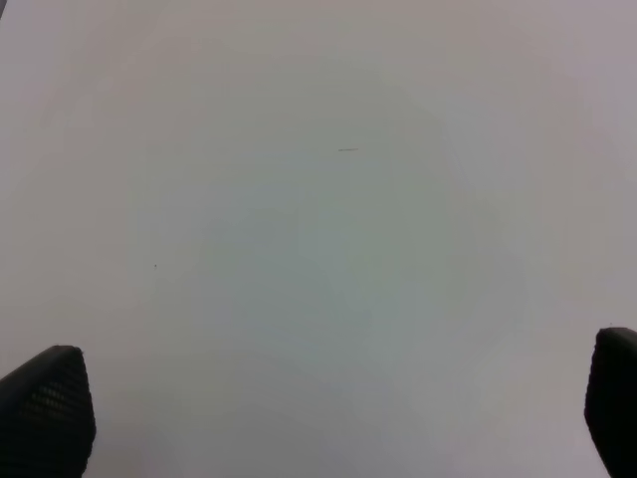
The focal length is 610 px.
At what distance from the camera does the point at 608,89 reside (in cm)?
47.7

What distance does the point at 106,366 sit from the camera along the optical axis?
0.368 metres

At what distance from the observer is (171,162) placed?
1.458ft

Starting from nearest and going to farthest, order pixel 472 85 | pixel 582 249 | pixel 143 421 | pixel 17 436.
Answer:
1. pixel 17 436
2. pixel 143 421
3. pixel 582 249
4. pixel 472 85

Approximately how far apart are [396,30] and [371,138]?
12.0 cm

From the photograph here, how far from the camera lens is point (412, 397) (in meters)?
0.355

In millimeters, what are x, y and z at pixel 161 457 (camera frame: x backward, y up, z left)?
(-341, -121, 89)

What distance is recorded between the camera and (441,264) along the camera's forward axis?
400 mm

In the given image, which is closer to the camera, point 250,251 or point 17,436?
point 17,436

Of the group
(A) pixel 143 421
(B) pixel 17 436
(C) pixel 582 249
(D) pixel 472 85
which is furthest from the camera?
(D) pixel 472 85

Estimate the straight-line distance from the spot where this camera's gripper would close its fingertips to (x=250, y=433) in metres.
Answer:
0.245

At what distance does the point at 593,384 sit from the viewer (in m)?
0.119

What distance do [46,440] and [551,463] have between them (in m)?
0.303

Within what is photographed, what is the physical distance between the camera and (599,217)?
41.6 centimetres

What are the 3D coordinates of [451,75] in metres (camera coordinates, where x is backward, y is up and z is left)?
(-0.487, 0.132, -0.104)

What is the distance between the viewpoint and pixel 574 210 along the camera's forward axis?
0.419 metres

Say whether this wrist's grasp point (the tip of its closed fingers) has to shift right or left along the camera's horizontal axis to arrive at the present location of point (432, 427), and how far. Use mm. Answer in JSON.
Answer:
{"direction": "right", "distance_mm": 59}

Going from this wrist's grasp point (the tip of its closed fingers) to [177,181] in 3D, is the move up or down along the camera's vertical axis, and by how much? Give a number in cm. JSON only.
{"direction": "up", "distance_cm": 7.0}

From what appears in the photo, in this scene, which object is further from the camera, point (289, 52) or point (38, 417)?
point (289, 52)

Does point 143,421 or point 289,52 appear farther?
point 289,52

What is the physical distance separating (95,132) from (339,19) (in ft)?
0.735

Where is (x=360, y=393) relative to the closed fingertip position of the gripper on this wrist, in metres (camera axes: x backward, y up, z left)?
(-0.236, -0.062, -0.019)

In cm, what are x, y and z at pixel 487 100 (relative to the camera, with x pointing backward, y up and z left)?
(-47.3, 10.8, -12.8)

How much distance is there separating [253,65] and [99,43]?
13.0cm

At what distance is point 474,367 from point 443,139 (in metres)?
0.176

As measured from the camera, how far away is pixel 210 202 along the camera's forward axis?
0.427 meters

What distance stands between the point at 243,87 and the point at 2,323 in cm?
24.2
